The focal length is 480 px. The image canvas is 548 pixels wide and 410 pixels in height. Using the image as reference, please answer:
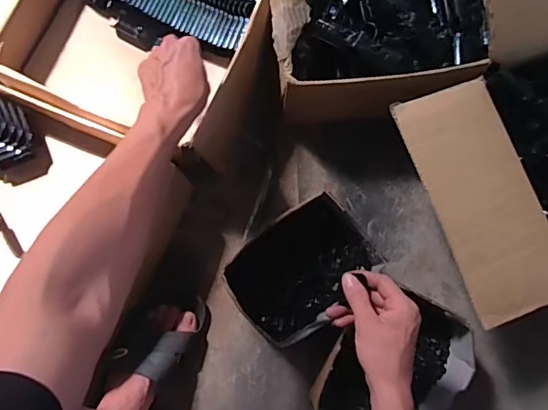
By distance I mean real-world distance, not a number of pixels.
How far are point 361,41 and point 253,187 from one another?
26.0cm

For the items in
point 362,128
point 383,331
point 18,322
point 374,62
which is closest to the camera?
point 18,322

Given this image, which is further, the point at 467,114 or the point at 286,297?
the point at 286,297

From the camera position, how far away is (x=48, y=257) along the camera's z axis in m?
0.33

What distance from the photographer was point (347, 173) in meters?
0.75

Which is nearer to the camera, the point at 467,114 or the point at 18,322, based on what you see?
the point at 18,322

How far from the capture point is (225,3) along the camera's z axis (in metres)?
0.68

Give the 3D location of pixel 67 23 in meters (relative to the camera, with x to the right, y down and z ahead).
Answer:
(-0.299, -0.262, 0.687)

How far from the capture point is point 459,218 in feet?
1.93

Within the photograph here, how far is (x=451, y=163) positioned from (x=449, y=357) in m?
0.28

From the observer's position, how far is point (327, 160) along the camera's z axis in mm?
755

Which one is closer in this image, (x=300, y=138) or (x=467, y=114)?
(x=467, y=114)

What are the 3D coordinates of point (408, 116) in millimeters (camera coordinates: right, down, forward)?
(173, -114, 610)

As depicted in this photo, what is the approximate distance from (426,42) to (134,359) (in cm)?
61.7

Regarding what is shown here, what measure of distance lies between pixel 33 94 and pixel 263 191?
339 mm

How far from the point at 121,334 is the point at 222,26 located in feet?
1.53

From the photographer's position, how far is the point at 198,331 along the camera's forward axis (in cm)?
68.8

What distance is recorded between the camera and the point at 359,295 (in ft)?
1.70

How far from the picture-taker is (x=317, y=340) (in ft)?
2.28

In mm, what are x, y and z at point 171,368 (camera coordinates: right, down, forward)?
(-141, 225, 653)

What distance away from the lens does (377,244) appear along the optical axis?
73.1 centimetres

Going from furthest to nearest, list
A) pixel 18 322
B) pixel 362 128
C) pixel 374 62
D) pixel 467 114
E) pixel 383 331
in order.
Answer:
pixel 362 128
pixel 374 62
pixel 467 114
pixel 383 331
pixel 18 322

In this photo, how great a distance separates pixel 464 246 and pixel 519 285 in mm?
83
